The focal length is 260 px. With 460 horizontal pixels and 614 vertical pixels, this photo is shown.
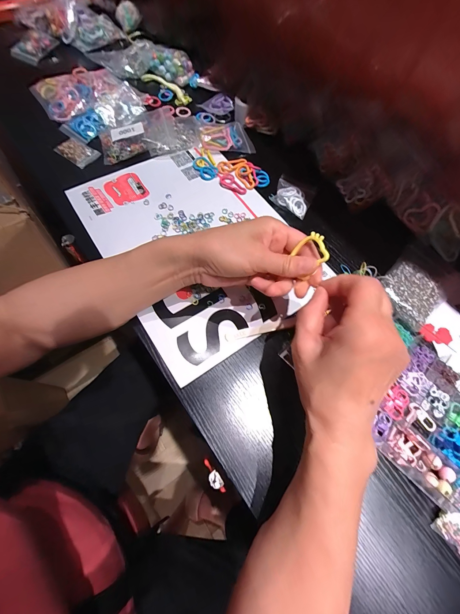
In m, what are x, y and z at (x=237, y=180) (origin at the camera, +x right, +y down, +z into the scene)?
(0.012, -0.197, 0.404)

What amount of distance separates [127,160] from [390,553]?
1.872 ft

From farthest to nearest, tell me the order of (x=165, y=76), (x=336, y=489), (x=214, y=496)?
(x=214, y=496) > (x=165, y=76) > (x=336, y=489)

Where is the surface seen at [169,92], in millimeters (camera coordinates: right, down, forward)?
(-111, -395, 479)

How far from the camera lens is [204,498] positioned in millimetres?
720

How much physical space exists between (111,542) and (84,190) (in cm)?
50.3

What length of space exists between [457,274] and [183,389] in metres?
0.397

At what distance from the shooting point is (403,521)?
24.8cm

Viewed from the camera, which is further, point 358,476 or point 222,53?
point 222,53

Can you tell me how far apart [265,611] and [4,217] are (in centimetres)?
86.9

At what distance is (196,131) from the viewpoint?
42.5 cm

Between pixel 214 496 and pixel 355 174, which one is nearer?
pixel 355 174

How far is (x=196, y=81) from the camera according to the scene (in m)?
0.490

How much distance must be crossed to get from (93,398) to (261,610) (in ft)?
1.422

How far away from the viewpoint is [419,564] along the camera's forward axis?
0.237 metres

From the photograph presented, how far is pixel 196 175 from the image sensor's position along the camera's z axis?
40.8 centimetres

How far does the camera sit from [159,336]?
0.299 metres

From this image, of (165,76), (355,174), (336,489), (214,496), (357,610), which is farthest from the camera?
(214,496)

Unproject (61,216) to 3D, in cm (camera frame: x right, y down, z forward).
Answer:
(-70.4, -37.7, 108.5)

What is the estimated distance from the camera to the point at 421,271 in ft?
1.142

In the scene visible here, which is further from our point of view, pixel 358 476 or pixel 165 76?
pixel 165 76

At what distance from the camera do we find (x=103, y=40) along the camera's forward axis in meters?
0.546

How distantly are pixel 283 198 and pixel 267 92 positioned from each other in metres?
0.208
